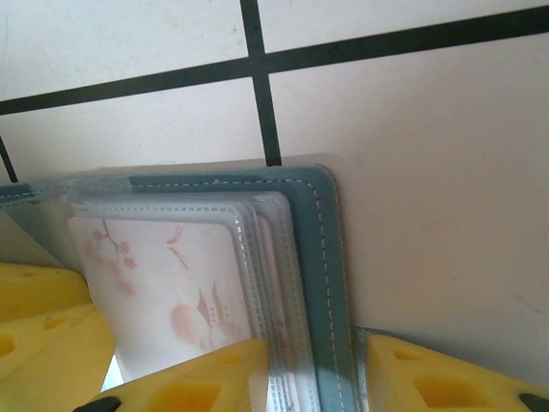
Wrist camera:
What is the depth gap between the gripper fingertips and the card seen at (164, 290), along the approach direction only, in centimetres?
1.3 cm
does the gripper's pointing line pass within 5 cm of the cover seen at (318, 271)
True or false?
true
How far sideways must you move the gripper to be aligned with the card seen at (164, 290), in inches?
left 1.6 in
